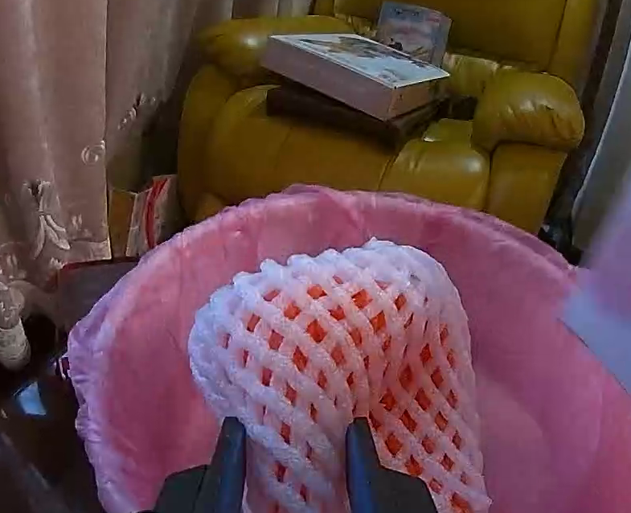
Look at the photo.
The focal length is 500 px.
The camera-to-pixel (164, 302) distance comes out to 21.7 cm.
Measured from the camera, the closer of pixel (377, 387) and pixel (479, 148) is pixel (377, 387).
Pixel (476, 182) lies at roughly 90.1 cm from the camera.
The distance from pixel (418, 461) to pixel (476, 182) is 84.4 cm.
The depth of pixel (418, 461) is 12.9 cm.
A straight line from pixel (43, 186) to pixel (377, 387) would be 89.8 cm long.
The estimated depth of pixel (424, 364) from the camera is 13.9 cm.
